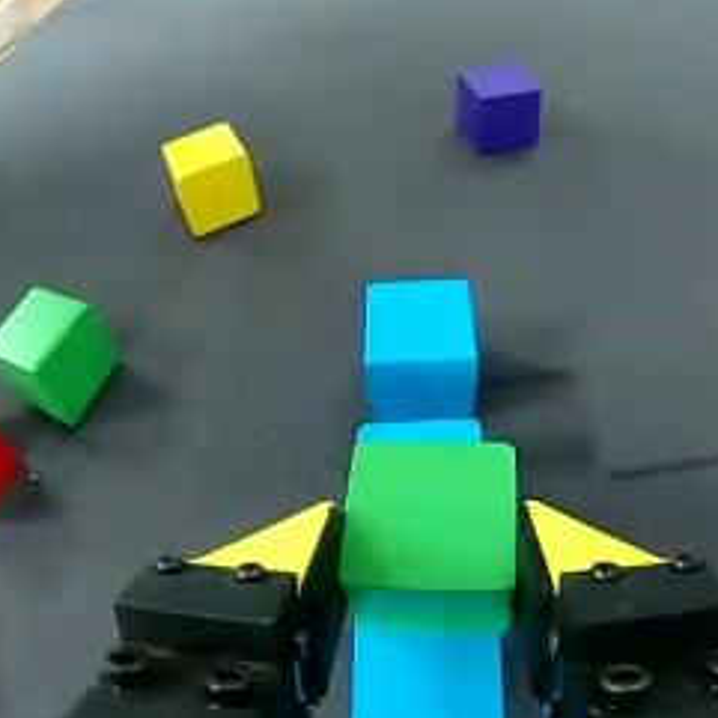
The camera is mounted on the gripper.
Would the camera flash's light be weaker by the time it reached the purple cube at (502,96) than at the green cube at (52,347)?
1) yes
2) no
1

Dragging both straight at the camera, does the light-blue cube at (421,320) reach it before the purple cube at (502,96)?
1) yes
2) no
1

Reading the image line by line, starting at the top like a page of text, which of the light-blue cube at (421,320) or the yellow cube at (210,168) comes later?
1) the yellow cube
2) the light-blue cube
2

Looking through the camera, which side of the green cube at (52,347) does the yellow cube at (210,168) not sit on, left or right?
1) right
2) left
2

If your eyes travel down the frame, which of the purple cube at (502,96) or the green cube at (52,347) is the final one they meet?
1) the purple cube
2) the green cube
2

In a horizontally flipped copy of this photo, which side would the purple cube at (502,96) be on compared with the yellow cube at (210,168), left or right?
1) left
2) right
1

